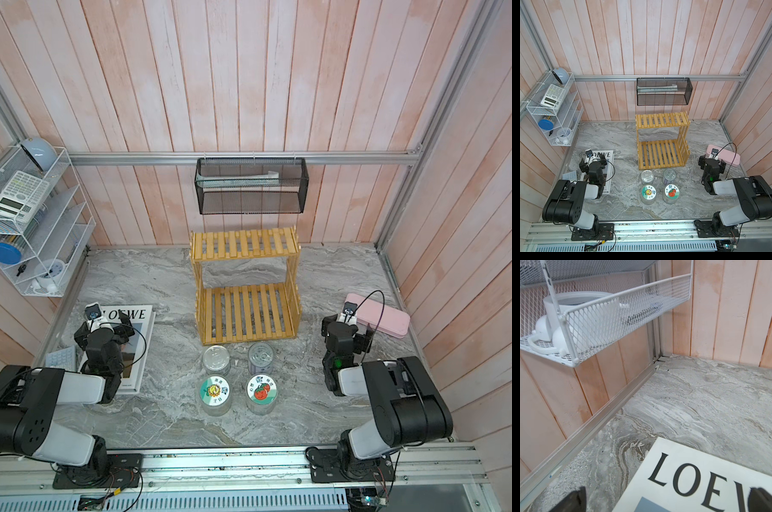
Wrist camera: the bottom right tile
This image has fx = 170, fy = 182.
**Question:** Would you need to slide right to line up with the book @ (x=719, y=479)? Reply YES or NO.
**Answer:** YES

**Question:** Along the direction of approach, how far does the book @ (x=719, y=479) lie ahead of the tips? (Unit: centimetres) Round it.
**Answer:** 5 centimetres

